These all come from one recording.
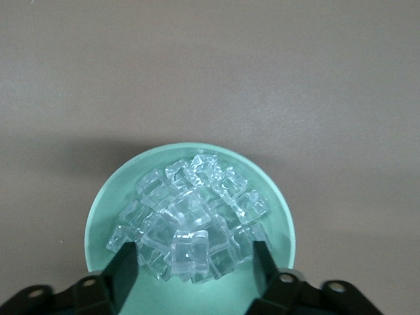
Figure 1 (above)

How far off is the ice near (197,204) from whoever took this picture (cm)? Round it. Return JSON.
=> {"estimate_cm": 18}
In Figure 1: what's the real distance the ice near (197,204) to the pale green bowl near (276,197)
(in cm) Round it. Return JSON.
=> {"estimate_cm": 6}
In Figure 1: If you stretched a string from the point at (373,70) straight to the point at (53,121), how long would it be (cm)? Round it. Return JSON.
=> {"estimate_cm": 26}
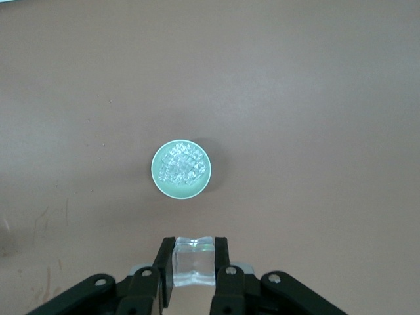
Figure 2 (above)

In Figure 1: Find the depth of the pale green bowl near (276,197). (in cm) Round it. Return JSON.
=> {"estimate_cm": 16}
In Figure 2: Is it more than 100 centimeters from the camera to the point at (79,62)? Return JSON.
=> {"estimate": false}
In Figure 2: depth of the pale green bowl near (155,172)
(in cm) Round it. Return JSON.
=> {"estimate_cm": 58}
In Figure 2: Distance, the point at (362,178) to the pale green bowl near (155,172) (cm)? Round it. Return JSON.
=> {"estimate_cm": 50}
